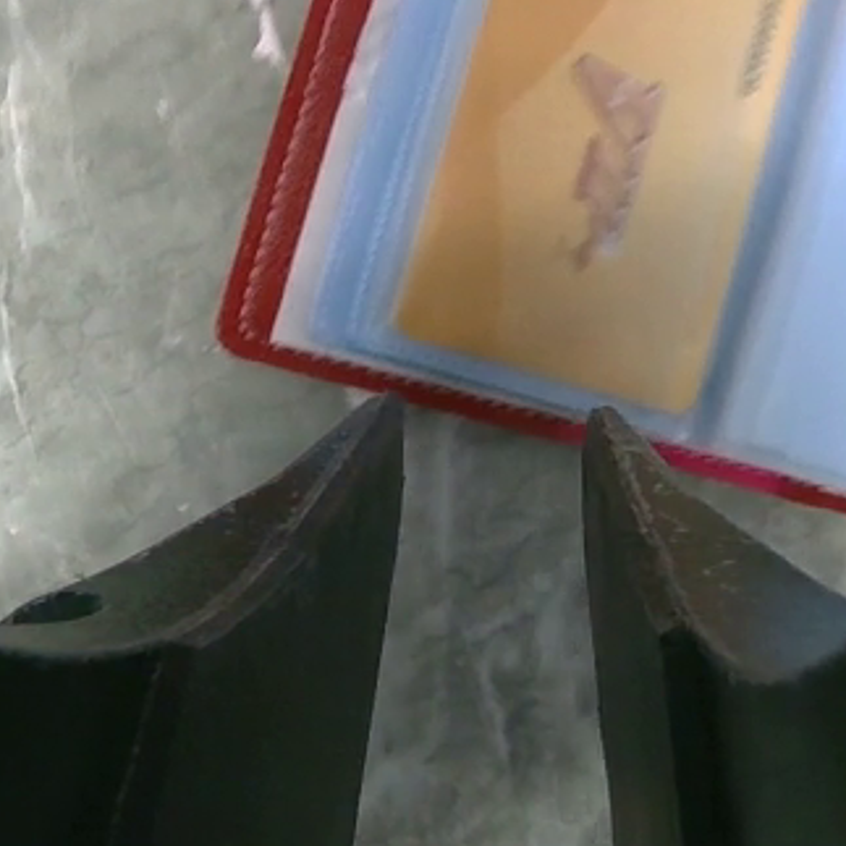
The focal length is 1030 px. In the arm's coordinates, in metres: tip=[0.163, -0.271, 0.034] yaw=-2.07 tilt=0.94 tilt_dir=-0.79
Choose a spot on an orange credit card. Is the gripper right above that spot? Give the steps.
Orange credit card: pixel (595, 182)
Where the gripper would land: (453, 414)
Gap right in the image ≈ 0.021 m
Gap up in the image ≈ 0.038 m
Image right, in the arm's axes = (cos(yaw), sin(yaw)) = (cos(-2.07), sin(-2.07)) = (-0.479, -0.878)
Image up, in the arm's axes = (-sin(yaw), cos(yaw)) = (0.878, -0.479)
Move = gap right × image right + gap up × image up = 0.021 × (-0.479, -0.878) + 0.038 × (0.878, -0.479) = (0.023, -0.037) m
Goal = tip + move = (0.163, -0.271) + (0.023, -0.037) = (0.186, -0.308) m
Distance to move = √(0.023² + (-0.037)²) = 0.044 m
Lined up (within 0.02 m)? 0.044 ≥ 0.02, so no
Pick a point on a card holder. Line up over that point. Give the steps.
Card holder: pixel (643, 140)
Where the gripper would land: (453, 414)
Gap right in the image ≈ 0.030 m
Gap up in the image ≈ 0.046 m
Image right, in the arm's axes = (cos(yaw), sin(yaw)) = (cos(-2.07), sin(-2.07)) = (-0.479, -0.878)
Image up, in the arm's axes = (-sin(yaw), cos(yaw)) = (0.878, -0.479)
Move = gap right × image right + gap up × image up = 0.030 × (-0.479, -0.878) + 0.046 × (0.878, -0.479) = (0.026, -0.048) m
Goal = tip + move = (0.163, -0.271) + (0.026, -0.048) = (0.189, -0.319) m
Distance to move = √(0.026² + (-0.048)²) = 0.055 m
Lined up before moving (within 0.02 m)? 0.055 ≥ 0.02, so no
